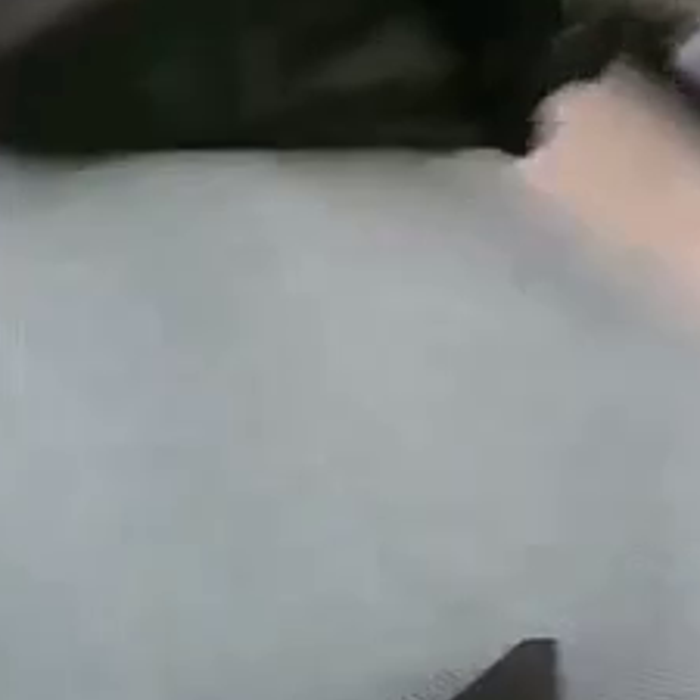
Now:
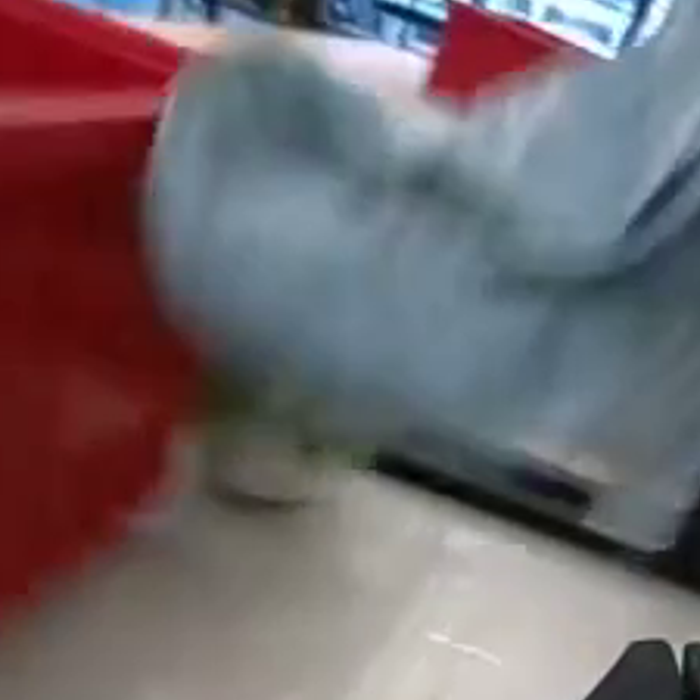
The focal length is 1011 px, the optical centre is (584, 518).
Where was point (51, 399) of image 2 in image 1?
out of view
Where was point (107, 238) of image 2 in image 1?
out of view
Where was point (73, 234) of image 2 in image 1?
out of view
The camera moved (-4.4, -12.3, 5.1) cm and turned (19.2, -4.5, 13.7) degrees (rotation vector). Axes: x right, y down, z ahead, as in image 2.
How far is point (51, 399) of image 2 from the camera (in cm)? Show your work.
Match in image 1: out of view, so can't triangulate
Depth ~ 37.1 cm
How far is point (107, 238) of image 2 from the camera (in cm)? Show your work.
Match in image 1: out of view, so can't triangulate
Depth ~ 36.0 cm
